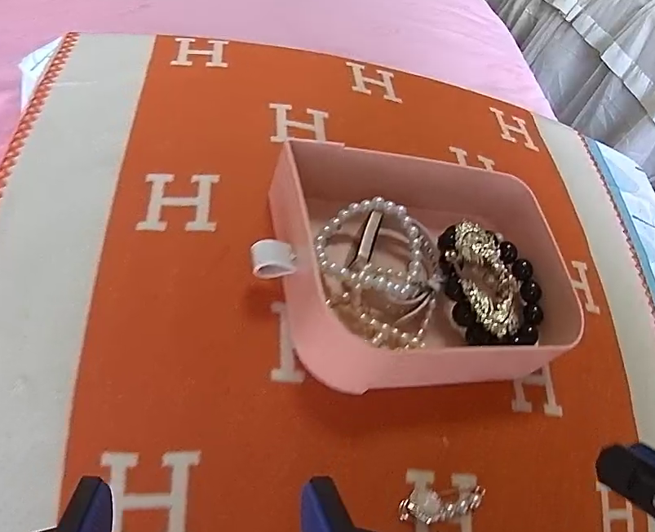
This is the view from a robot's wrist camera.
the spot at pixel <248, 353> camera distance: 246mm.
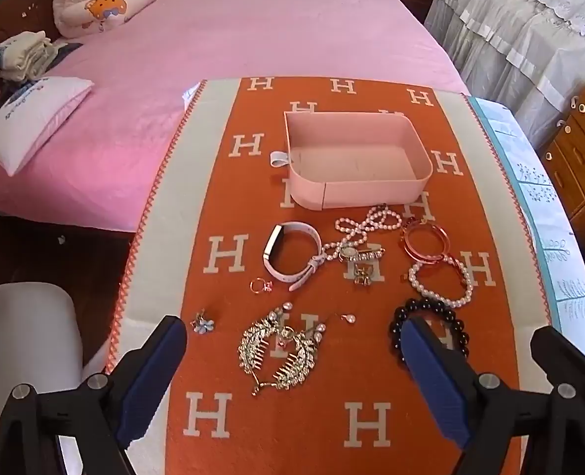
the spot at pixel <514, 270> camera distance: 311mm.
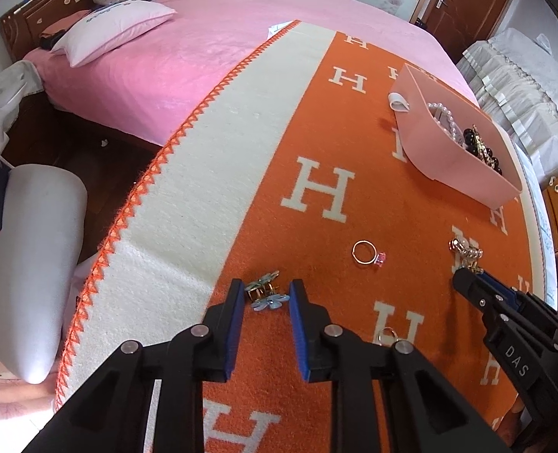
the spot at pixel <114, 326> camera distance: 104mm.
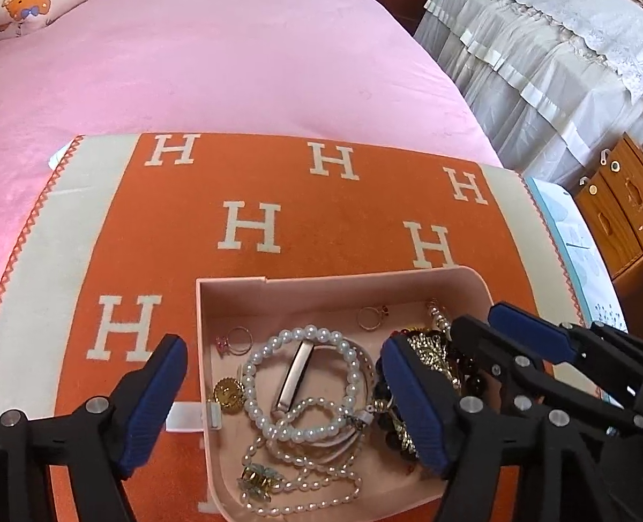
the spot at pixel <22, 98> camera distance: 448mm.
